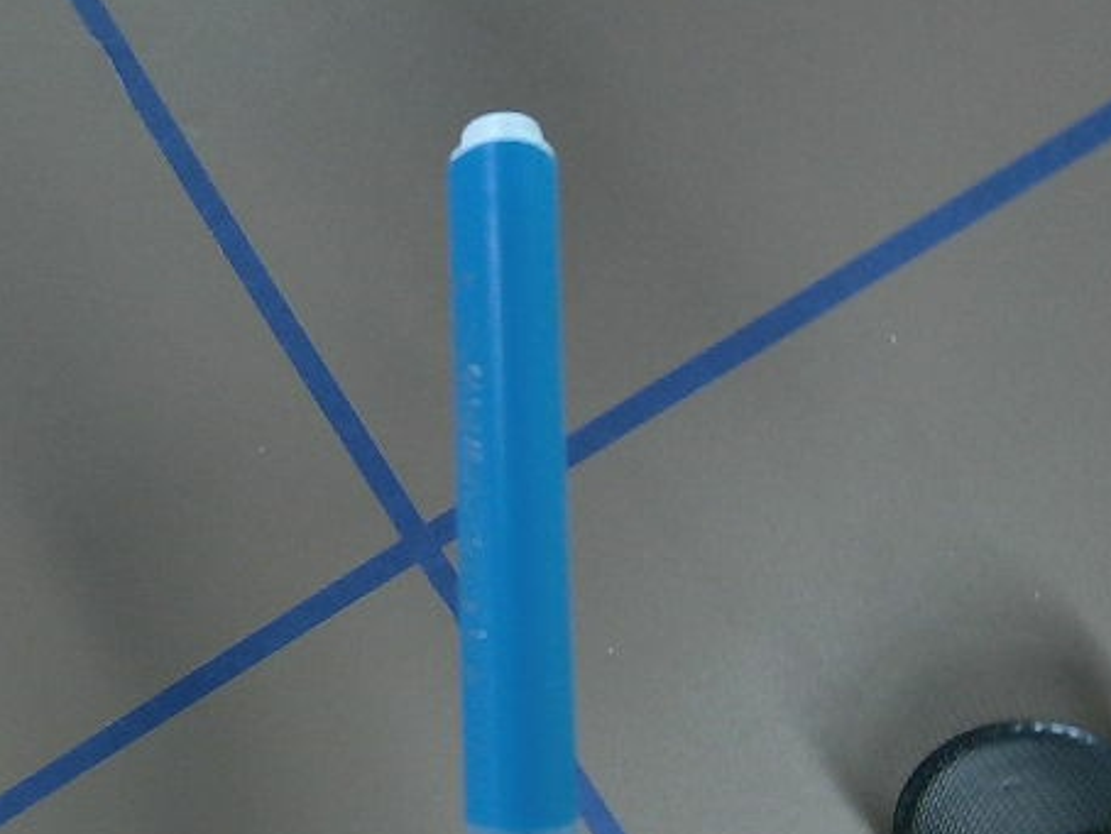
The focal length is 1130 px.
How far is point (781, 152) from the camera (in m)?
0.362
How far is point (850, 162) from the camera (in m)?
0.358
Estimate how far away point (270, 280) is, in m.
0.403
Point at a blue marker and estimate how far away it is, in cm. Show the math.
Pixel: (517, 668)
Edges: (462, 581), (567, 578)
Size in pixels = √((567 - 462)² + (581 - 578)²) = 105 px
True size ≈ 1.4 cm
Depth = focal length × true size / size in pixels = 1130 × 1.4 / 105 = 15.1 cm
